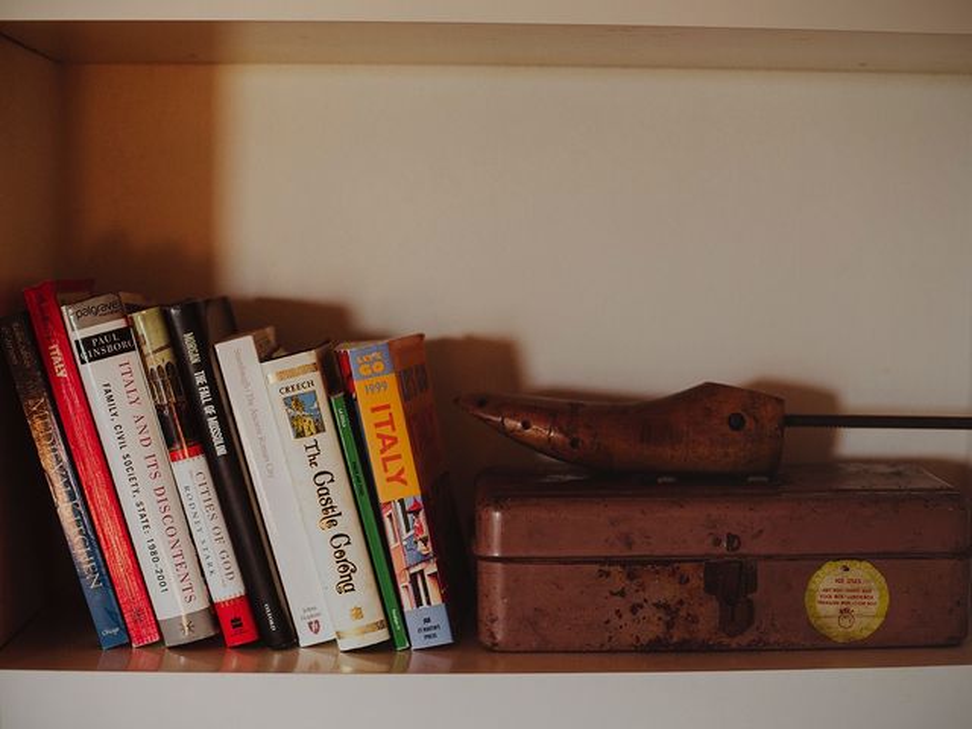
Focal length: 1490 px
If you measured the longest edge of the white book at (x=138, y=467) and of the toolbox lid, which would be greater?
the toolbox lid
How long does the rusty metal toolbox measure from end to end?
31.8 cm
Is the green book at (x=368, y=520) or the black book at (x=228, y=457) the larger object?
the black book
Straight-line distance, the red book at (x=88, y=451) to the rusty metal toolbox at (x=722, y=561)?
41.9 cm
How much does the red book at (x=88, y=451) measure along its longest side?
24.4 cm
